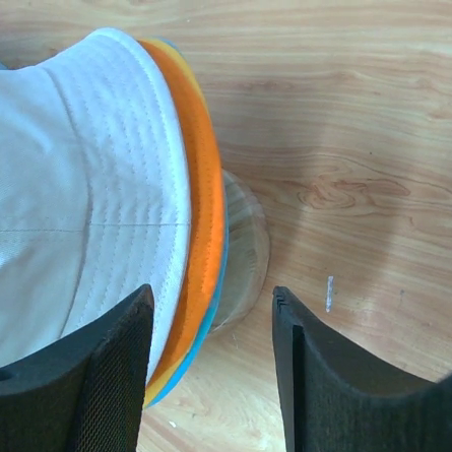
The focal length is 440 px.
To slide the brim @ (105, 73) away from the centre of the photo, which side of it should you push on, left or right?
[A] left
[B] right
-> B
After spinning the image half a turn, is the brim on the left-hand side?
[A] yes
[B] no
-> B
